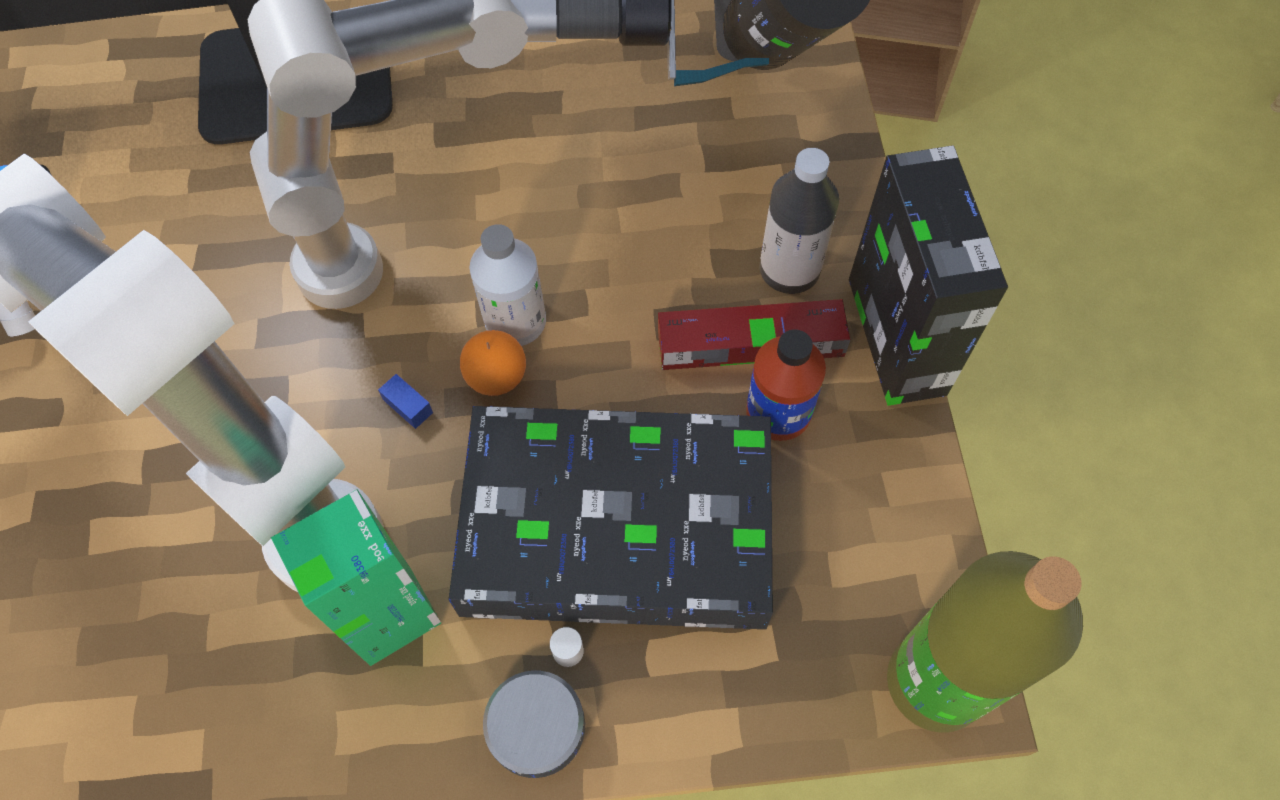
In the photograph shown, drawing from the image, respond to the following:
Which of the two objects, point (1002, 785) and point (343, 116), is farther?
point (1002, 785)

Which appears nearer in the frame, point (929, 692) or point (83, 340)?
point (83, 340)

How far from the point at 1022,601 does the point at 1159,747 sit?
4.522 feet

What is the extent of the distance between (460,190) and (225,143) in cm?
27.9

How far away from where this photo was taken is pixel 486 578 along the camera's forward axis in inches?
36.65

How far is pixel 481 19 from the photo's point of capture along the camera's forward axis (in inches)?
38.49

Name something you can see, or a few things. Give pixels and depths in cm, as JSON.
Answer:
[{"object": "box", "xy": [355, 578], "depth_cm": 78.7}]

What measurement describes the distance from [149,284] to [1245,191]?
2353 millimetres

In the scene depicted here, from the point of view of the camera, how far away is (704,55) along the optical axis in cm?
126.9

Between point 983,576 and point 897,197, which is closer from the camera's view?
point 983,576

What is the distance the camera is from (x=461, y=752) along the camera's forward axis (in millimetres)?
924

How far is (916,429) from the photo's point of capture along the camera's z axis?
1.054 meters

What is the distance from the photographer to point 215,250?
1154 millimetres

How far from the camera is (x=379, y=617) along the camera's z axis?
87.5 centimetres

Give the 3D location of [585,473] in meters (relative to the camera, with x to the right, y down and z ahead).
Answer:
(-0.049, 0.067, 0.973)

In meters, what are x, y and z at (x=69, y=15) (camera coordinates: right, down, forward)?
(-0.598, -0.403, 1.124)

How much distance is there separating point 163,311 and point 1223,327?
6.962 ft

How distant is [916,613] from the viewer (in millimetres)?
974
